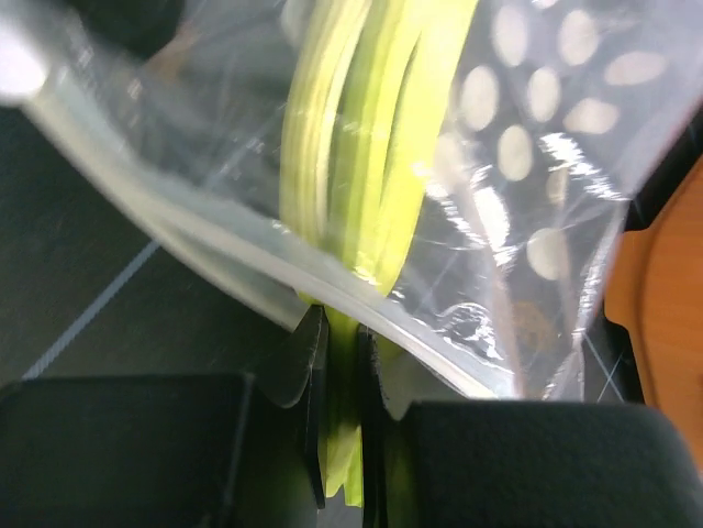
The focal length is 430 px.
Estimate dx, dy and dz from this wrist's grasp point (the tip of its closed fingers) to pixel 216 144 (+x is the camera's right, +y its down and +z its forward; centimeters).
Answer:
(-4.8, -6.2, 1.0)

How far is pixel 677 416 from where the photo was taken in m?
0.313

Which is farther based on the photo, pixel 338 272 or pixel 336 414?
pixel 338 272

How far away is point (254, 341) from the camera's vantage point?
0.162 metres

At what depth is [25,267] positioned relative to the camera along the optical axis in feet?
0.390

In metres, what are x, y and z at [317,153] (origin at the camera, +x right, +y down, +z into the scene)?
(-0.011, -0.035, 0.139)

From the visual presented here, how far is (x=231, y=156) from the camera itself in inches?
6.29

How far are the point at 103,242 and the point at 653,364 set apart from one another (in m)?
0.348

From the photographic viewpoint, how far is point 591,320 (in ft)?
1.014

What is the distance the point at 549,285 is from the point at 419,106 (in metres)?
0.187

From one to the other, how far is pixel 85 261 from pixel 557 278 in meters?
0.267

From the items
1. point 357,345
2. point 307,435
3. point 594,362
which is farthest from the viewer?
point 594,362

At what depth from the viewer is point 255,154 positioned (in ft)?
0.527

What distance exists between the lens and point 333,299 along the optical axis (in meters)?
0.132

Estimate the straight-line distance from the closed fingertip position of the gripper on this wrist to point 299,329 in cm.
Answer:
3.7

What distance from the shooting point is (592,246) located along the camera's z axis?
12.01 inches

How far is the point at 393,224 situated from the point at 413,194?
0.012 meters

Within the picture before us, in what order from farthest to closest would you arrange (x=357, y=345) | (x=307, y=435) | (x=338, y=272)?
(x=338, y=272) → (x=357, y=345) → (x=307, y=435)

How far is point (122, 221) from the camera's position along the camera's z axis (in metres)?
0.131

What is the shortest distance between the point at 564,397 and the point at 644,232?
329mm

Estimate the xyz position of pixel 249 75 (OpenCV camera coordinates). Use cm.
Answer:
(-3.8, -6.8, 15.6)

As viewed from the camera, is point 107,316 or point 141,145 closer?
point 107,316

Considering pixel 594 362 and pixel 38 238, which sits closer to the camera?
pixel 38 238

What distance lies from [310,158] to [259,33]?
54mm

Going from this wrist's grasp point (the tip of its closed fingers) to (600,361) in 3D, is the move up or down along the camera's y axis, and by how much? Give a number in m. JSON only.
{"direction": "down", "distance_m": 0.056}

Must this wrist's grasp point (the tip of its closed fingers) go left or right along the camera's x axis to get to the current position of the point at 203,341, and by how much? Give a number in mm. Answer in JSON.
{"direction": "left", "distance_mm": 50}

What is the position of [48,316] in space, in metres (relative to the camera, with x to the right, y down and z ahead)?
(-0.088, 0.015, 0.123)
